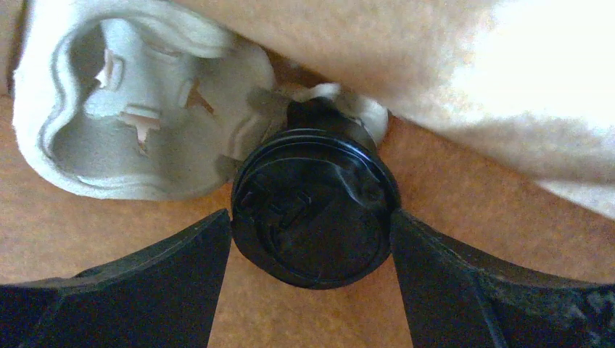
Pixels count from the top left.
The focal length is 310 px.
The distance from the camera to the surface at (336, 249) is 14.5 centimeters.
The depth of the surface at (104, 285) is 6.2 centimeters.
In this image, the depth of the surface at (154, 304) is roughly 7.8 centimeters.
Between the surface at (172, 257) and the surface at (347, 225), the more distant from the lens is the surface at (347, 225).
